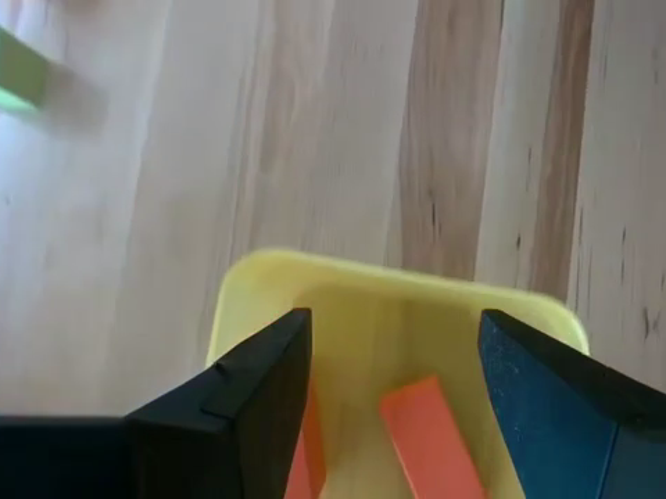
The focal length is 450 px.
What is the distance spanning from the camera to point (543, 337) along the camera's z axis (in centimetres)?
8.6

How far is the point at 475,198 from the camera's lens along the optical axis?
21.6 centimetres

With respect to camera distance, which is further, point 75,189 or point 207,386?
point 75,189

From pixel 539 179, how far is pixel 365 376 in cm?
12.7

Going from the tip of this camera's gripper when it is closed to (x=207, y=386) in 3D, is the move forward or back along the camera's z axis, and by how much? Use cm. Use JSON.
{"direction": "back", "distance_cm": 4.0}

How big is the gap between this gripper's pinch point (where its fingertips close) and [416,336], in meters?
0.11

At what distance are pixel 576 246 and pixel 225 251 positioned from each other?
17.2cm

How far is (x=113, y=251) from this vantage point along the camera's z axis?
0.24 meters

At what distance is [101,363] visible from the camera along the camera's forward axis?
236 mm

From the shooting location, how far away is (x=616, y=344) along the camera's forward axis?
199 millimetres

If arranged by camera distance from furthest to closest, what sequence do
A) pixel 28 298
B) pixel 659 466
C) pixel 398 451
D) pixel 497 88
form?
pixel 28 298 > pixel 497 88 > pixel 398 451 > pixel 659 466

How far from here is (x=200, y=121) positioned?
0.24m

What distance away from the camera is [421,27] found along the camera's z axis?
229mm

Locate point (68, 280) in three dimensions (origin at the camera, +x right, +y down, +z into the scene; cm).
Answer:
(-13.8, 1.6, 24.3)

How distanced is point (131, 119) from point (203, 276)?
94 mm

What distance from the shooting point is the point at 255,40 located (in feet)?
0.79

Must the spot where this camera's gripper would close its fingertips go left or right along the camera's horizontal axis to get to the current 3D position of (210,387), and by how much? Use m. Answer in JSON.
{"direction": "left", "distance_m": 0.035}

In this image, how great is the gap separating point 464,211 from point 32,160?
23.1cm

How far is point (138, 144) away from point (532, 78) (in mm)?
206

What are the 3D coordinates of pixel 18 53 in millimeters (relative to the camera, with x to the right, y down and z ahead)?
(-162, -101, 242)

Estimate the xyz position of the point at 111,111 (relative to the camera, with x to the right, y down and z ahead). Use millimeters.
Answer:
(-119, -74, 249)

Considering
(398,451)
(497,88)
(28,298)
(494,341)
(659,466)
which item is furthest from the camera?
(28,298)

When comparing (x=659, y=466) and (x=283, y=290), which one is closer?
(x=659, y=466)

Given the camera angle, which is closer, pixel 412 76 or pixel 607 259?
pixel 607 259

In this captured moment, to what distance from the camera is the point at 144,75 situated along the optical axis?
0.816ft

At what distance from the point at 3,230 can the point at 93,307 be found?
0.07 meters

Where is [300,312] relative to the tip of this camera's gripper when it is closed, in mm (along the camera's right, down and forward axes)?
(-25, -6, -6)
